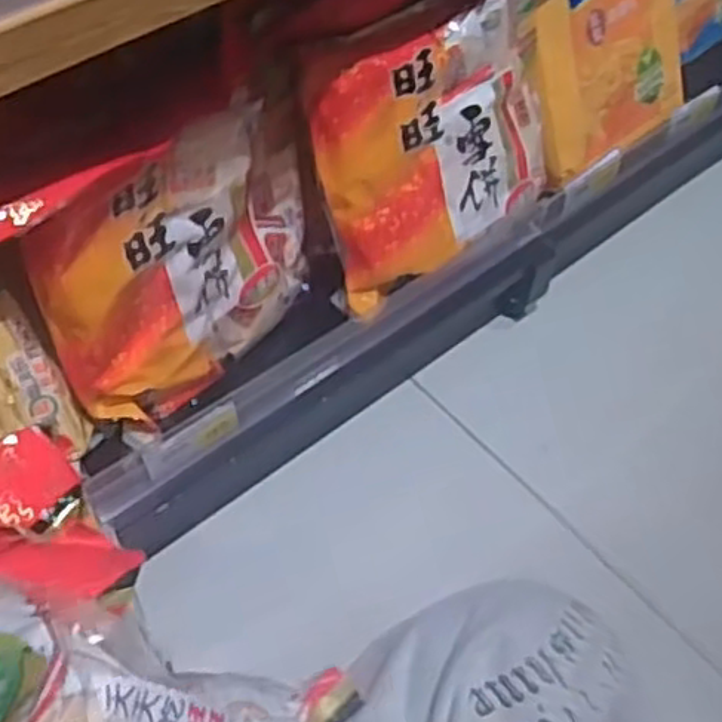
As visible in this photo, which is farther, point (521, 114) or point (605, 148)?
point (605, 148)

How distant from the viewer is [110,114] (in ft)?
1.930

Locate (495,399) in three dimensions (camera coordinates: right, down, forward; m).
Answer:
(0.125, 0.036, 0.853)

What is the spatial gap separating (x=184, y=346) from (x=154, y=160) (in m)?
0.157

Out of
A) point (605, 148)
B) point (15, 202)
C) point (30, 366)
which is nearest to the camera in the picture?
point (15, 202)

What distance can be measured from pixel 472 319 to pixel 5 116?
1.449ft

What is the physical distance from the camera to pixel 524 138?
779mm

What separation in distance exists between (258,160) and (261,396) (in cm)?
17.4

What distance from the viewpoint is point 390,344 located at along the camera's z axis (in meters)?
0.766

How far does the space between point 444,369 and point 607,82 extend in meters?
0.305

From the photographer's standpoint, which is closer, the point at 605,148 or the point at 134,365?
the point at 134,365

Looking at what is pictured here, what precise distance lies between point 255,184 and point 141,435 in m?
0.207

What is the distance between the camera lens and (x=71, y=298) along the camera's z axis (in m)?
0.593

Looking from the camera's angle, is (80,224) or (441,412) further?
(441,412)

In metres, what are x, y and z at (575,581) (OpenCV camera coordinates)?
(0.176, 0.181, 0.753)

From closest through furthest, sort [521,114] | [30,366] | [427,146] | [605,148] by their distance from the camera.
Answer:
[30,366], [427,146], [521,114], [605,148]

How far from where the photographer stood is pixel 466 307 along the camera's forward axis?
83.0cm

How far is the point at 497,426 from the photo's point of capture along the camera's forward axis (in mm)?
839

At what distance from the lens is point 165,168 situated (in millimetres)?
584

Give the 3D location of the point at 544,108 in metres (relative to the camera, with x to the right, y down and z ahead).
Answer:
(0.162, -0.222, 0.813)

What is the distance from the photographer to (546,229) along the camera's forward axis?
0.843 metres

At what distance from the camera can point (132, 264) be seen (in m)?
0.605

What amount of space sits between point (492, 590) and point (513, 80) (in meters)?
0.431
